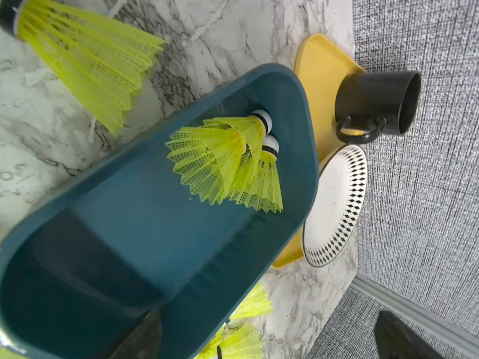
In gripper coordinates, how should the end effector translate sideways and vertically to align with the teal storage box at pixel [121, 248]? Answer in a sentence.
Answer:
The alignment correction needed for the teal storage box at pixel [121, 248] in the gripper frame is 0.117 metres left and 0.031 metres down.
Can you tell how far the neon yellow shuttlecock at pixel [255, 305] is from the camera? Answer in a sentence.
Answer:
It's roughly 0.272 metres from the lens.
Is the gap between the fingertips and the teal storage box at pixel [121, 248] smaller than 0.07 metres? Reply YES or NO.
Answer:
NO.
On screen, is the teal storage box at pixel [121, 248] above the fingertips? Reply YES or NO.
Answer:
YES.
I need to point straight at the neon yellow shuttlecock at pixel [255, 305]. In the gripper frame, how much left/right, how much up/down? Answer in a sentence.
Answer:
Move the gripper 0.009 metres left and 0.147 metres down.
